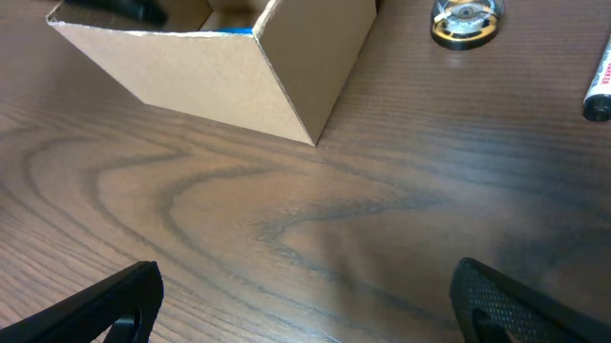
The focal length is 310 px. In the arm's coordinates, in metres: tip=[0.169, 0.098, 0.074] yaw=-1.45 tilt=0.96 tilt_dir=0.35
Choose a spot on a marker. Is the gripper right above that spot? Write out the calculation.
Marker: at (597, 103)
Spot straight below the gripper: (352, 307)
Gap right in the picture ≈ 0.142 m
Gap up in the picture ≈ 0.097 m
Picture right, in the arm's axes = (cos(yaw), sin(yaw)) = (cos(-1.45), sin(-1.45)) = (0.121, -0.993)
Picture up, in the arm's axes = (-sin(yaw), cos(yaw)) = (0.993, 0.121)
Move = gap right · picture right + gap up · picture up = 0.142 · (0.121, -0.993) + 0.097 · (0.993, 0.121) = (0.114, -0.129) m
Goal = tip + move = (0.169, 0.098) + (0.114, -0.129) = (0.283, -0.031) m
Length of the move = √(0.114² + (-0.129)²) = 0.172 m
Lined up (within 0.02 m)? 0.172 ≥ 0.02, so no
